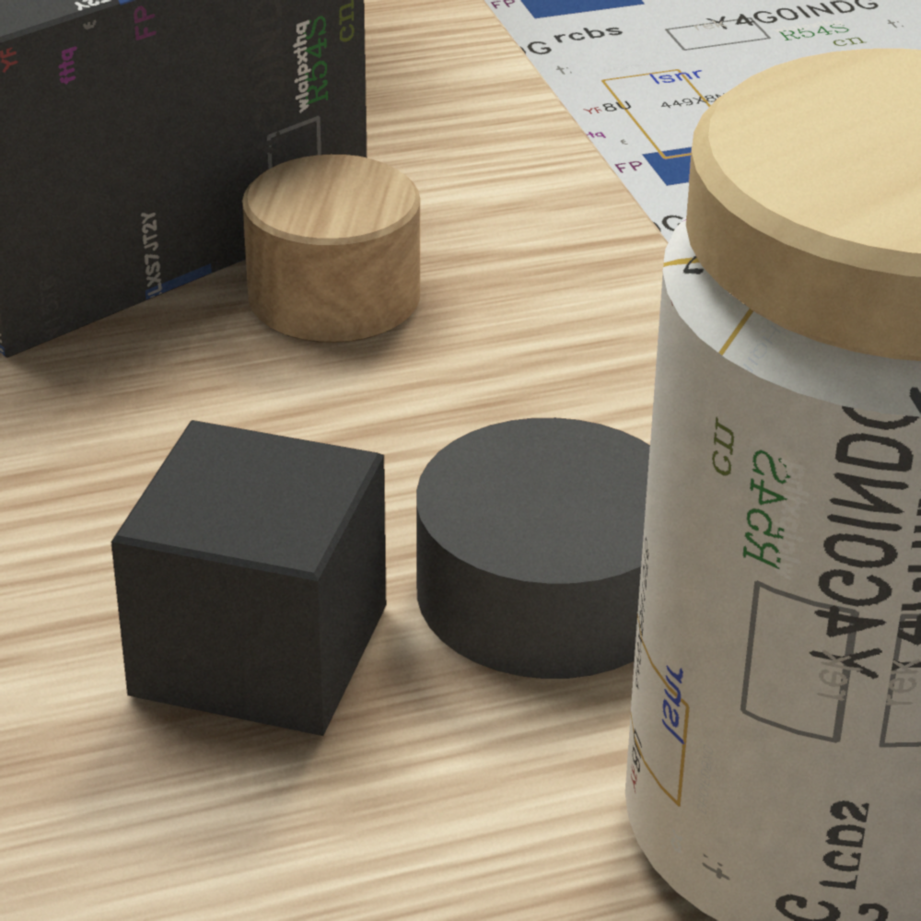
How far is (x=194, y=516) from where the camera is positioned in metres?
0.364

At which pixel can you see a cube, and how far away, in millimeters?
(252, 576), 356 millimeters

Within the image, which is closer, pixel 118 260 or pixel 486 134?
pixel 118 260

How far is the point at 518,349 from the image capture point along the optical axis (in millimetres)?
467

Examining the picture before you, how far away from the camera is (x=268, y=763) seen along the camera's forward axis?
36.8 centimetres

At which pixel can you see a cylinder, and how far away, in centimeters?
(332, 248), 45.4 centimeters

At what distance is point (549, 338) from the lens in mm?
471

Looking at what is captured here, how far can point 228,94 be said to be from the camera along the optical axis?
469 millimetres

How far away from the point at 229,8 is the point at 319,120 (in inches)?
1.55

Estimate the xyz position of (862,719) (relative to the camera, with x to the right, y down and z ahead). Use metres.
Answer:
(0.054, 0.035, 0.301)

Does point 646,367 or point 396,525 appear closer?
point 396,525

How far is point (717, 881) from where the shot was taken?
0.330 metres

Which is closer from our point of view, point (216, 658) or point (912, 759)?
point (912, 759)

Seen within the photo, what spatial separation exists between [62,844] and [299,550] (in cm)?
5.9

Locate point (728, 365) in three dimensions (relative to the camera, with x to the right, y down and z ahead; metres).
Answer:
(0.034, -0.012, 0.282)

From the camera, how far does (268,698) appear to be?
371 millimetres

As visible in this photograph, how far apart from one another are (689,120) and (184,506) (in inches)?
59.33

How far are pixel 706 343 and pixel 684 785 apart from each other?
0.074m

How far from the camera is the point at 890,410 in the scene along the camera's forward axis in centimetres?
27.2
